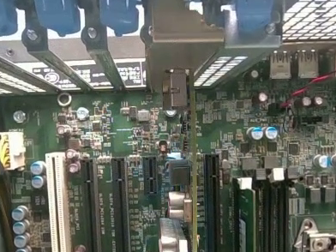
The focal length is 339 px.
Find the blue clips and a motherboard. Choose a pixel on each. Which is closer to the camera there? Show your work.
Blue clips: at (56, 8), depth ≈ 10.0 cm
Motherboard: at (286, 127), depth ≈ 22.8 cm
Depths: 10.0 < 22.8
Closer: blue clips
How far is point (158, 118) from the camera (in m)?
0.225
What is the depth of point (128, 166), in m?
0.227
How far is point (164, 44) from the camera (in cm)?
11.7
